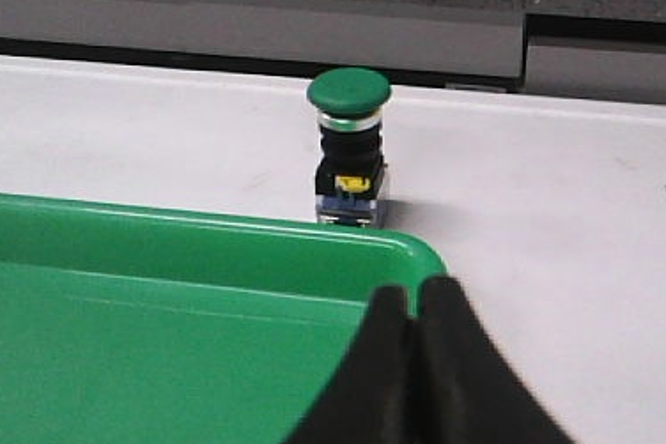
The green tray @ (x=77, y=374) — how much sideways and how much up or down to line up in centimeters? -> Left by 13.4 cm and down by 14.7 cm.
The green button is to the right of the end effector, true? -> Nope.
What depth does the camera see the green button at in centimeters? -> 39.4 cm.
